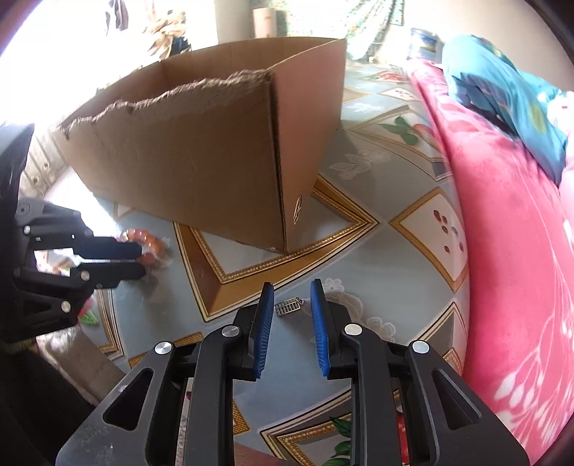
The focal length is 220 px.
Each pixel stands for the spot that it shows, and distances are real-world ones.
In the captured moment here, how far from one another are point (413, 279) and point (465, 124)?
0.29 metres

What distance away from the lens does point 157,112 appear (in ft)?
0.24

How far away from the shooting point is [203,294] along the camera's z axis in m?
0.14

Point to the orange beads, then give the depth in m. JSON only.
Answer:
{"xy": [147, 244], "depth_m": 0.153}

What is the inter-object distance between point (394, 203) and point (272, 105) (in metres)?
0.12

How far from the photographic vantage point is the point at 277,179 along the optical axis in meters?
0.09

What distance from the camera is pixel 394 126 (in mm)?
219

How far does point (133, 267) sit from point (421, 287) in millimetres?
192

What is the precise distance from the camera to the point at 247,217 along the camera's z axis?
4.89 inches

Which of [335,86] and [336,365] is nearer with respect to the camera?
[336,365]

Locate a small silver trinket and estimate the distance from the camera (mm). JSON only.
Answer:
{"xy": [289, 307], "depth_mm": 125}

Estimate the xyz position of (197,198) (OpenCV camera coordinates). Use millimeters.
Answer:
(-58, -23, 124)

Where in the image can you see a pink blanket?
(513, 251)

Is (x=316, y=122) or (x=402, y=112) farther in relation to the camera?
(x=402, y=112)

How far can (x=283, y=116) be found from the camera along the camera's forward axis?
75 millimetres

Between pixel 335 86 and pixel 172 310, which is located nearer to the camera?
pixel 172 310

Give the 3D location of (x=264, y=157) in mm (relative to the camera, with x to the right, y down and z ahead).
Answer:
(-11, -32, 84)

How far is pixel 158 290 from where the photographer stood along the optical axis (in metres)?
0.14

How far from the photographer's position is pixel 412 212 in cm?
14.3

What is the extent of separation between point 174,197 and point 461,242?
210 mm
